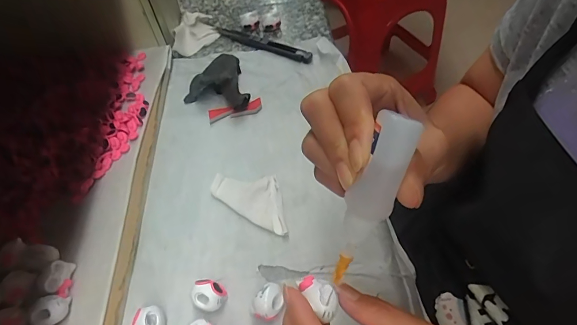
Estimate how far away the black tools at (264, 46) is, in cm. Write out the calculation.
Edge pixels: (217, 31), (312, 59)
Real size ≈ 12.5 cm
Size in pixels = √((312 - 217)² + (59 - 31)²) = 99 px
Focal length ≈ 380 px
Depth = focal length × real size / size in pixels = 380 × 12.5 / 99 = 48.0 cm
